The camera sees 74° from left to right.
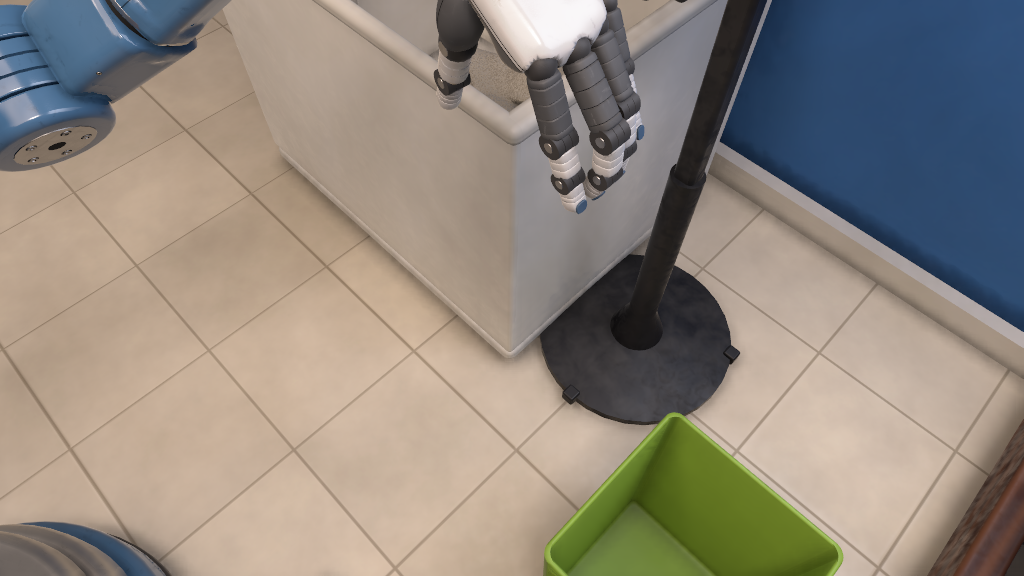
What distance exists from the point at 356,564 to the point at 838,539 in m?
0.945

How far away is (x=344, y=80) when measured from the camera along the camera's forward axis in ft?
4.052

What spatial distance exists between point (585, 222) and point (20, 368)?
1.295 metres

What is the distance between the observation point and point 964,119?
1357 millimetres

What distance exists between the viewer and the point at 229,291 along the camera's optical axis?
1.630m

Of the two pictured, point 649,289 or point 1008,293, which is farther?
point 1008,293

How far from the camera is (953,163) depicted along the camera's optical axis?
4.685 feet

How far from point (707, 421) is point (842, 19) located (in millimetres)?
893

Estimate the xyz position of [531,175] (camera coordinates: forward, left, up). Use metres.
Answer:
(1.043, -0.030, 0.174)

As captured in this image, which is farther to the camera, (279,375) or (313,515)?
(279,375)

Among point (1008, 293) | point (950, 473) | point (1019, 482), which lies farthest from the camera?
point (1008, 293)

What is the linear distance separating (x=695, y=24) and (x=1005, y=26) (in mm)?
577

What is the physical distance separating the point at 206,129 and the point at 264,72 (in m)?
0.501

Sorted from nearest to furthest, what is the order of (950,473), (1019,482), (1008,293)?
(1019,482)
(950,473)
(1008,293)

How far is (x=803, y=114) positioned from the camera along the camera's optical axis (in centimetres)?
162.0

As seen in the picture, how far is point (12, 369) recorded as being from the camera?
1.512 m

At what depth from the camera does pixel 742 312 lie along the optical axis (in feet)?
5.300

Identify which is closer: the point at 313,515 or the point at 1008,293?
the point at 313,515

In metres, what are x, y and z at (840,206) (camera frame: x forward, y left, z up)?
(1.704, -0.828, 0.205)

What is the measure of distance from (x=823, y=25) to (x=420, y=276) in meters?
1.049

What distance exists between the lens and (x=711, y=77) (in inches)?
36.75

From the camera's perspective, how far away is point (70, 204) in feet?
5.804

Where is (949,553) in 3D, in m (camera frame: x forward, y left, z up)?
(1.183, -0.765, -0.464)
